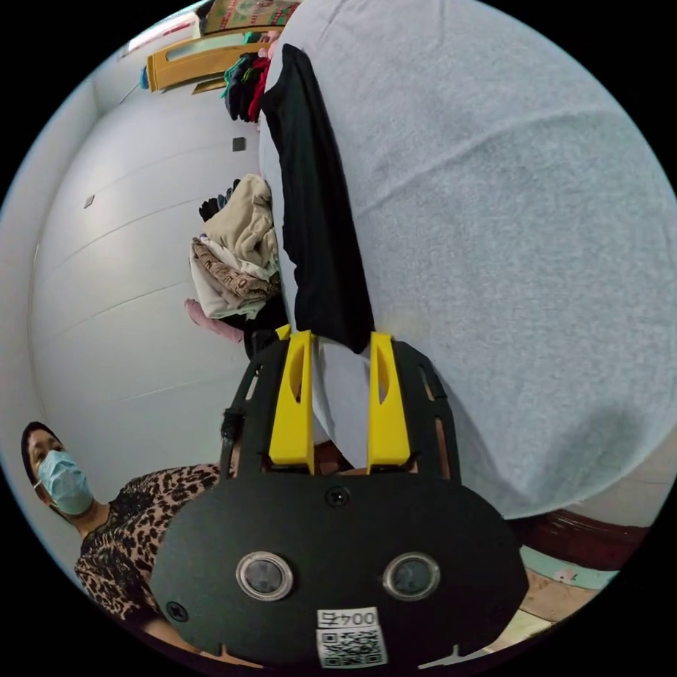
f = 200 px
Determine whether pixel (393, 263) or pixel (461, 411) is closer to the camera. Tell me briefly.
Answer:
Pixel (461, 411) is nearer.
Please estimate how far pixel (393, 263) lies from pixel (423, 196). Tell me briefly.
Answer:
~5.9 centimeters
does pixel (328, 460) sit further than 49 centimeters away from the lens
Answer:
Yes
